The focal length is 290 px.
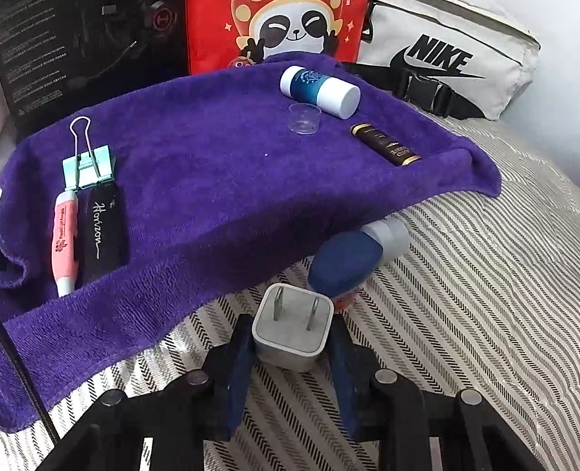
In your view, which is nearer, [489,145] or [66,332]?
[66,332]

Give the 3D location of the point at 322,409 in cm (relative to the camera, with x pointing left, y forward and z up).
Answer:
(-1.3, 10.4, -7.2)

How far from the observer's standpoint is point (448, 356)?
0.120m

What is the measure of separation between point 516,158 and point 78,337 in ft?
1.493

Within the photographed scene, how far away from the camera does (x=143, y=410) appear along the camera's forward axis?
0.065 metres

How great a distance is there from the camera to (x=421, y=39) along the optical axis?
0.988 ft

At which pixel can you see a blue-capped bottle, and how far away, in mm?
[353,259], 116 mm

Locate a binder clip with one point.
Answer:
(87, 163)

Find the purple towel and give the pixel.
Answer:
(211, 187)

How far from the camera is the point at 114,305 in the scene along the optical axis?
0.095 metres

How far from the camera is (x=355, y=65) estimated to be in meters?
0.337

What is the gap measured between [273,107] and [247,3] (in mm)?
128

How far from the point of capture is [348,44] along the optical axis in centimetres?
32.7

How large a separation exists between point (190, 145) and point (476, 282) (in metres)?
0.226

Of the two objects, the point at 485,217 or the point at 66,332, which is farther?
the point at 485,217

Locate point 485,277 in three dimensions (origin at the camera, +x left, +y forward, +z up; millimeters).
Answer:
(-127, 154, -26)

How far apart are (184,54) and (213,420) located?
1.061 feet

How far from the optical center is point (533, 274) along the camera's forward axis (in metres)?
0.159

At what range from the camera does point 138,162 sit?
0.637 feet

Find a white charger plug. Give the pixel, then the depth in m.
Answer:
(293, 329), 0.101 m

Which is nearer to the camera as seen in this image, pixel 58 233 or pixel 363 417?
pixel 363 417
